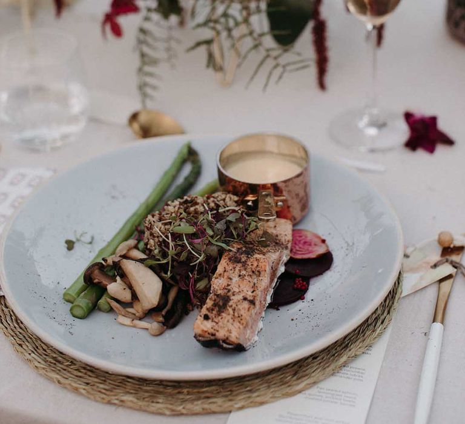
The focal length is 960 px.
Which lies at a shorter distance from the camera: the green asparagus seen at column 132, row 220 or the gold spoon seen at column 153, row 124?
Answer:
The green asparagus.
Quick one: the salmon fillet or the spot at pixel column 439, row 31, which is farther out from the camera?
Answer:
The spot at pixel column 439, row 31.
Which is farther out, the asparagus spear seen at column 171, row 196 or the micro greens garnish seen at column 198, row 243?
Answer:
The asparagus spear.
